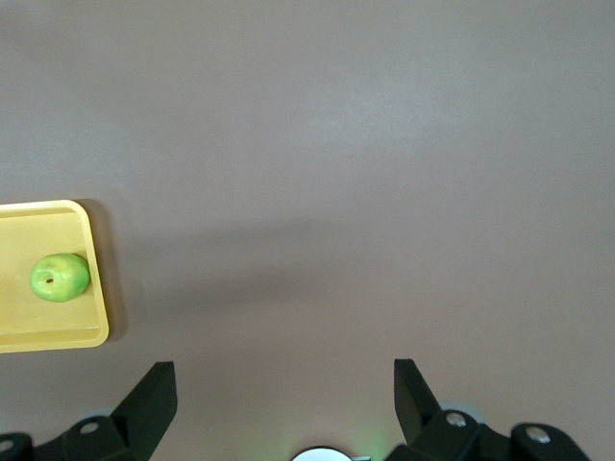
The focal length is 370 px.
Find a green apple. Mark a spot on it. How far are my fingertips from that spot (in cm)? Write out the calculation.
Where the fingertips would meet: at (285, 367), depth ≈ 16.4 cm
Green apple: at (61, 276), depth ≈ 59.3 cm
Ahead = object depth - fingertip depth = 59.3 - 16.4 = 42.9 cm
Right of the fingertips ≈ -39.0 cm
Down from the fingertips ≈ 1.1 cm
Distance = √(ahead² + right² + down²) = √(42.9² + (-39.0)² + 1.1²) = 58.0 cm
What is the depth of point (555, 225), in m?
0.618
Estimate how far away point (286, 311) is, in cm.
66.4
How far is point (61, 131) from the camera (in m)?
0.617
